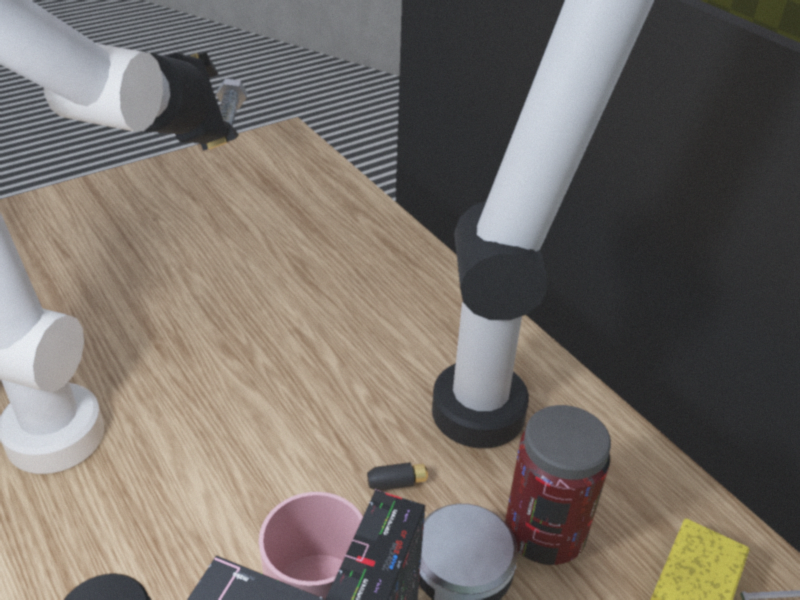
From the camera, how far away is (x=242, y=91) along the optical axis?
1.000 metres

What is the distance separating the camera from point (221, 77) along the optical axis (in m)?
3.239

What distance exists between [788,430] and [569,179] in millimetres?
495

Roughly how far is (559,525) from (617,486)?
0.432ft

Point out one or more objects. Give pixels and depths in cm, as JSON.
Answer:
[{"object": "jar", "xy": [557, 483], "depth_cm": 63.8}, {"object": "plug", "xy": [396, 476], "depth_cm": 75.3}]

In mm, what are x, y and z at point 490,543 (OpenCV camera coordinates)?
(74, 199, 686)

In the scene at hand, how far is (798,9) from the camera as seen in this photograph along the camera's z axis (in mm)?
1453

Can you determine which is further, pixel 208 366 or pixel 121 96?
pixel 208 366

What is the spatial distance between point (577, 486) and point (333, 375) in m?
0.319

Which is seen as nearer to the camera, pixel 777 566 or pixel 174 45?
pixel 777 566

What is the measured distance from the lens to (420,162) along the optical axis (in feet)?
4.641

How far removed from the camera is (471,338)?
0.744 m

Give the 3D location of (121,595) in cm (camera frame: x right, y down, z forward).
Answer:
(-17.4, 18.5, 52.6)

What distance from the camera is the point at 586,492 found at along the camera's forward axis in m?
0.644

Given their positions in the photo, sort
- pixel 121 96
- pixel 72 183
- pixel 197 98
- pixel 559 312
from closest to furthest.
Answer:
pixel 121 96 → pixel 197 98 → pixel 72 183 → pixel 559 312

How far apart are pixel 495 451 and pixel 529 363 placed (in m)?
0.130

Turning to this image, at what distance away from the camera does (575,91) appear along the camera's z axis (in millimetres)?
584

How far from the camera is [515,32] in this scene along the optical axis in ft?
3.612
